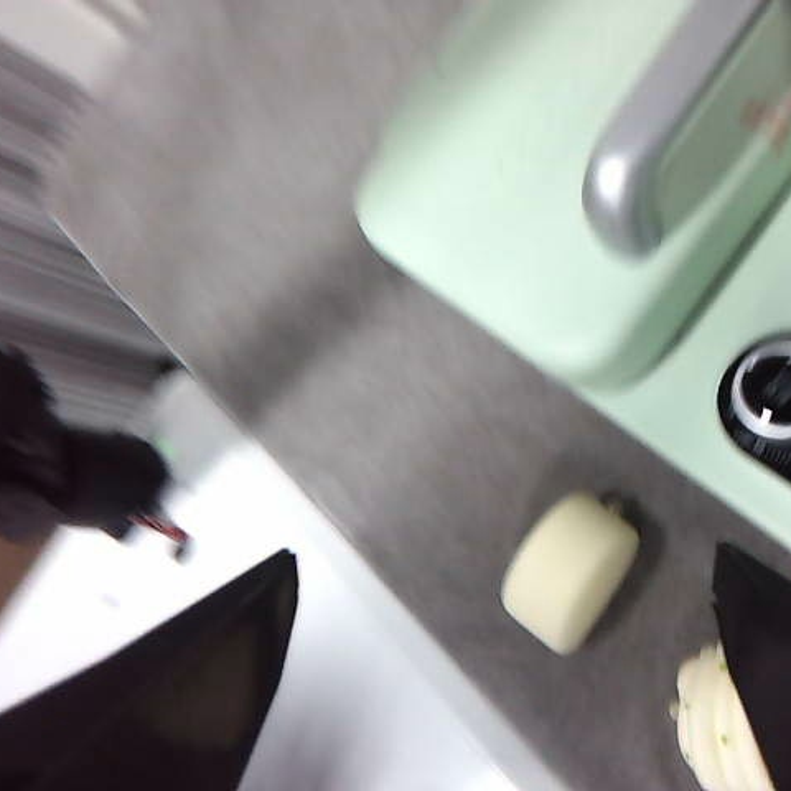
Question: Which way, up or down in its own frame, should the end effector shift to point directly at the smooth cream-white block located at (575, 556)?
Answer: It's down in the gripper's frame.

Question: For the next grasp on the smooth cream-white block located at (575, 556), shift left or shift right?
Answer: Pretty sure it's right.

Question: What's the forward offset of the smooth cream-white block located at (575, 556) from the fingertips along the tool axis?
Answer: 153 millimetres forward.

